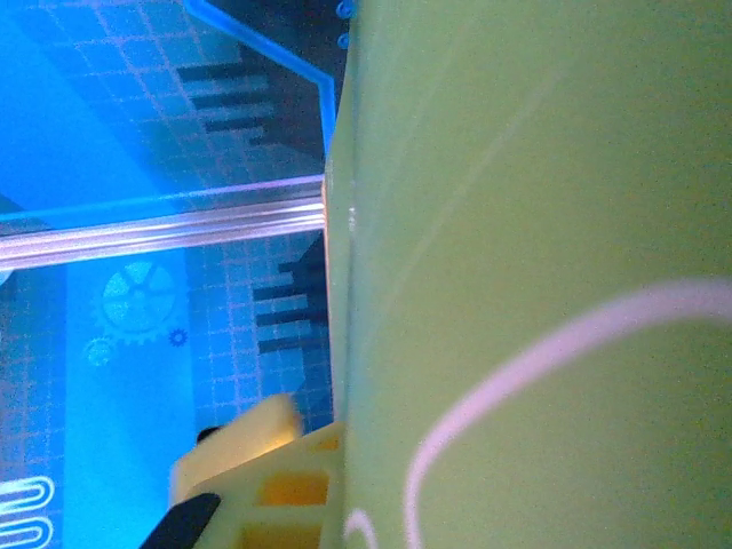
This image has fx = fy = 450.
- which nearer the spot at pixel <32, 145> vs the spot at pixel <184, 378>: the spot at pixel <32, 145>
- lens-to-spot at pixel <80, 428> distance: 66.0 cm
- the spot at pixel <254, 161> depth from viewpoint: 61.1 cm
